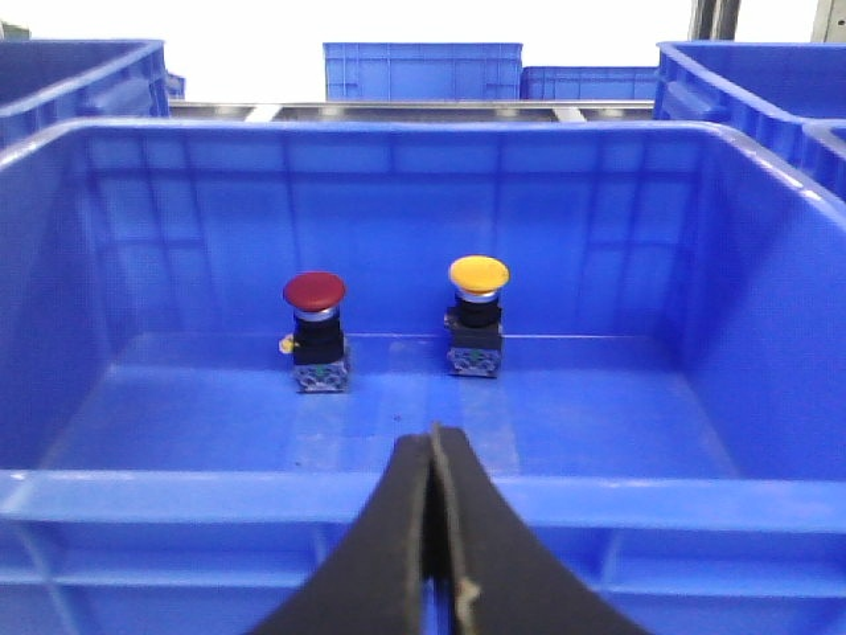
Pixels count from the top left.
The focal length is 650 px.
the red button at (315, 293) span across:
37 mm
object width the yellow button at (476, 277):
37 mm
